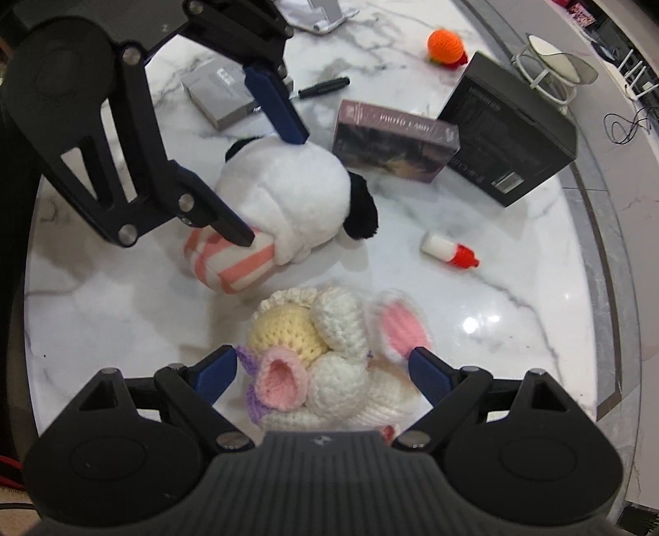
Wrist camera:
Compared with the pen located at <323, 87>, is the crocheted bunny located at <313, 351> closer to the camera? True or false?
true
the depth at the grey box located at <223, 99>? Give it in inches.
~8.5 inches
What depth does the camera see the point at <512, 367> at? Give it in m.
~0.211 metres
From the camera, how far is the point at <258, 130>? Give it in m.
~0.228 metres
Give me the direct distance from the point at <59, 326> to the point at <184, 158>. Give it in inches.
~6.8 inches
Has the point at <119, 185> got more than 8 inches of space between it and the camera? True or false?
false
